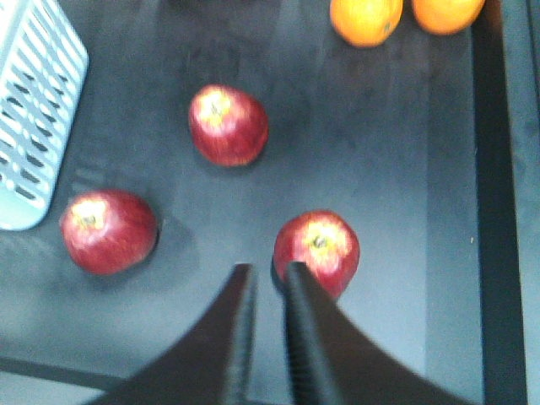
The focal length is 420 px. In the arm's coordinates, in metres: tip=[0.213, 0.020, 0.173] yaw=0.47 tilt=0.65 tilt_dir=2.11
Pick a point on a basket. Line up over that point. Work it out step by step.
Basket: at (44, 56)
Where the gripper would land: (282, 306)
Gap right in the picture ≈ -0.218 m
Gap up in the picture ≈ 0.216 m
Picture right, in the arm's axes = (cos(yaw), sin(yaw)) = (cos(0.47), sin(0.47)) = (0.892, 0.453)
Picture up, in the arm's axes = (-sin(yaw), cos(yaw)) = (-0.453, 0.892)
Move = gap right * picture right + gap up * picture up = -0.218 * (0.892, 0.453) + 0.216 * (-0.453, 0.892) = (-0.292, 0.094) m
Target = tip + move = (0.213, 0.020) + (-0.292, 0.094) = (-0.079, 0.114) m
Length of the move = sqrt((-0.292)^2 + 0.094^2) = 0.307 m
Lined up before moving (within 0.02 m)? 0.307 >= 0.02, so no
